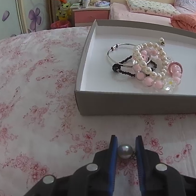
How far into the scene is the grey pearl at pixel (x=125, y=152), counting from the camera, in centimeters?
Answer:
11.2 centimeters
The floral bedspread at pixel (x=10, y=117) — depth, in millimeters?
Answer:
153 millimeters
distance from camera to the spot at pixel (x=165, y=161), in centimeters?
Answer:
11.1 centimeters
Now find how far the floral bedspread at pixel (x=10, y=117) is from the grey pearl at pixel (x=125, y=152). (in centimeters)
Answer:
13.9 centimeters
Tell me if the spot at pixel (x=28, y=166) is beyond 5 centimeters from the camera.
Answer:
Yes
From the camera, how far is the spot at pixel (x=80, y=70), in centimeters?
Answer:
15.2 centimeters
